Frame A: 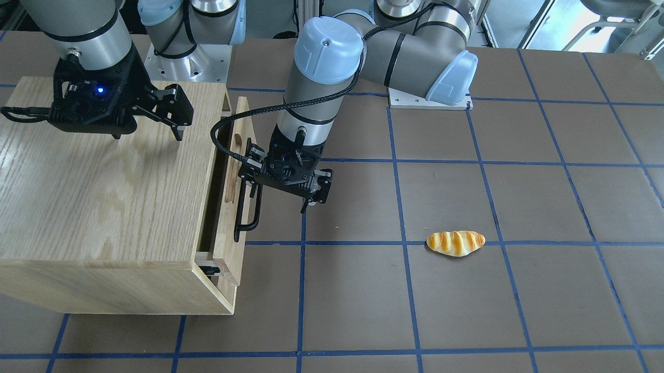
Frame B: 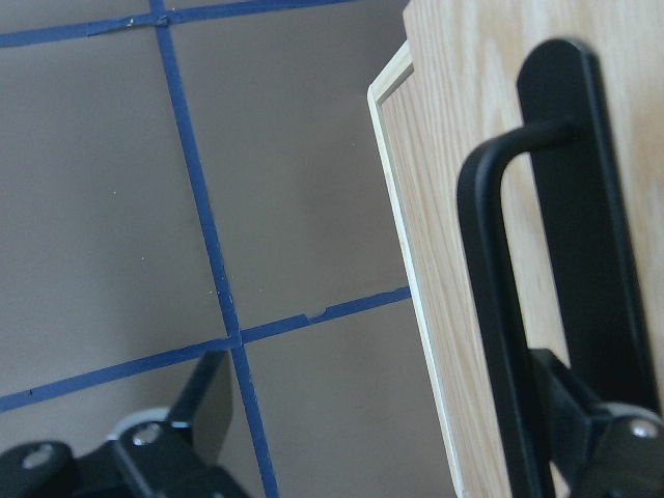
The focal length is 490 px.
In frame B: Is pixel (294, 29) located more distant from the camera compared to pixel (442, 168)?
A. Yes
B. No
A. Yes
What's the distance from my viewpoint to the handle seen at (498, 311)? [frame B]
5 in
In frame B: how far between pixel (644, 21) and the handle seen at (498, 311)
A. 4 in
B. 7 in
A. 4 in
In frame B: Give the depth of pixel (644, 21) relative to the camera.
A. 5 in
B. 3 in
A. 5 in
